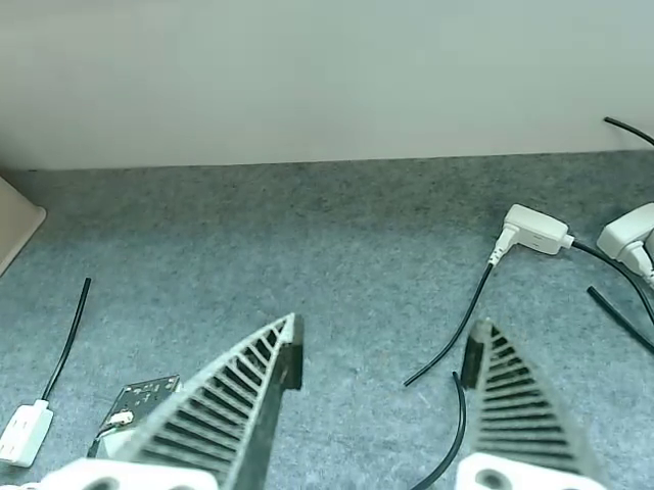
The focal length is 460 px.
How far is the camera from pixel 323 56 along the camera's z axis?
1.384 feet

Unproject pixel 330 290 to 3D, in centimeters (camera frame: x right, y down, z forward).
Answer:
(-0.9, 4.3, 43.9)

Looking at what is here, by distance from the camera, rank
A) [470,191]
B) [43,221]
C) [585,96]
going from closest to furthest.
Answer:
[585,96]
[470,191]
[43,221]

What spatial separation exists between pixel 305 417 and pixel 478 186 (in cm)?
27.5

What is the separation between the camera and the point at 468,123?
17.88 inches

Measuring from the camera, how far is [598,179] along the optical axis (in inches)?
17.12

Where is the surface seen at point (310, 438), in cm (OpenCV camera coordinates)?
(-2.3, 15.3, 36.7)

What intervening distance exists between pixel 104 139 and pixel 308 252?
1.027 feet

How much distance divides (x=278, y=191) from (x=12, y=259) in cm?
34.3

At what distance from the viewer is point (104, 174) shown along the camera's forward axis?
0.620 m

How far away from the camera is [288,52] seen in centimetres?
42.5

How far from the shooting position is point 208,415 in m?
0.092

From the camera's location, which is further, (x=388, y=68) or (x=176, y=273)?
(x=176, y=273)

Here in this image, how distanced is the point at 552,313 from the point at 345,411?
0.609 feet

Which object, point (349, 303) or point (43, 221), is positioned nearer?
point (349, 303)

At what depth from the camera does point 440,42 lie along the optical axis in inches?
15.37

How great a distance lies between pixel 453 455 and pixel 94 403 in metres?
0.325

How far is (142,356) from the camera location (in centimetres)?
44.7

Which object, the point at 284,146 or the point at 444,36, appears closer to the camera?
the point at 444,36

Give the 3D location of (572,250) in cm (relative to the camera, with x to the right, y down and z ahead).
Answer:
(20.3, 0.4, 40.3)

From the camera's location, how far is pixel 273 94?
468mm

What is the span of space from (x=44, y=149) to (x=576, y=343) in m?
0.663

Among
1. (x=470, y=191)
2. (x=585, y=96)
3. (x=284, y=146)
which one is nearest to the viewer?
(x=585, y=96)
